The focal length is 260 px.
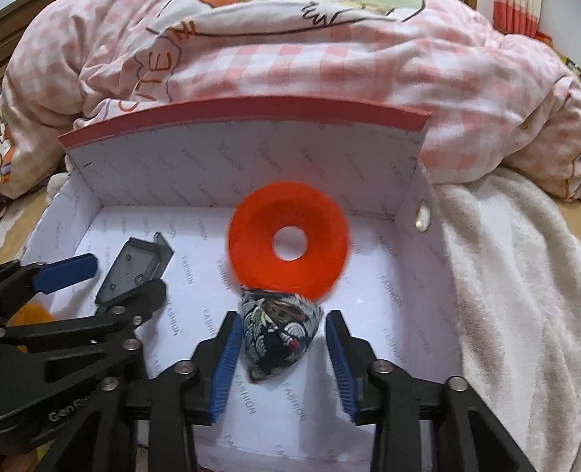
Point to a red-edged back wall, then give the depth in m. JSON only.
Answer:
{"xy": [243, 116], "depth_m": 0.132}

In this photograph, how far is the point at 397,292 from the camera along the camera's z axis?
0.148 meters

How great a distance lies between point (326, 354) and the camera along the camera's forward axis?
0.422ft

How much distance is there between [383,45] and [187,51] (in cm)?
17.6

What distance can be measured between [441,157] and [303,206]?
0.116 metres

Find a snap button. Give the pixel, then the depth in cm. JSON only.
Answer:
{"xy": [422, 217], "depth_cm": 13.3}

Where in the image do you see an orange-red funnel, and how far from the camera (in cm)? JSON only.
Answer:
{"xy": [287, 244], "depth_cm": 16.9}

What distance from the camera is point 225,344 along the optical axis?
9.0cm

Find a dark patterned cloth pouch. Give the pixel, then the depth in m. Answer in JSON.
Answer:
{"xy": [279, 333], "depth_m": 0.100}

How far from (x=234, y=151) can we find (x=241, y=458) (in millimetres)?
177

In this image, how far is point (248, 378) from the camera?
0.398 feet

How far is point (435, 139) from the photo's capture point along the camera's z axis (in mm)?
158

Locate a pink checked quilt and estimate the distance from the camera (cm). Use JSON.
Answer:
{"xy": [285, 52], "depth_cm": 16.7}

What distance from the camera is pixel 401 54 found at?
0.140 metres

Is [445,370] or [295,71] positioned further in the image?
[295,71]

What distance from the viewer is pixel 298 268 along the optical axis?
0.154 meters

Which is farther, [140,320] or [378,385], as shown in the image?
[140,320]

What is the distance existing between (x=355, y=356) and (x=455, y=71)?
199mm

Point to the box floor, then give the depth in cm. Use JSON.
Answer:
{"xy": [386, 306], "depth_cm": 14.4}

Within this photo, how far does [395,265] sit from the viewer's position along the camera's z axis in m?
0.159

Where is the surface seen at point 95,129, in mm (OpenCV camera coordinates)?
(-141, -81, 138)

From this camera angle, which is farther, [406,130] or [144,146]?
[144,146]

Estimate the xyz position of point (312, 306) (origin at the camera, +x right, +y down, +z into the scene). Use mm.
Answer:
(11, 34, 122)
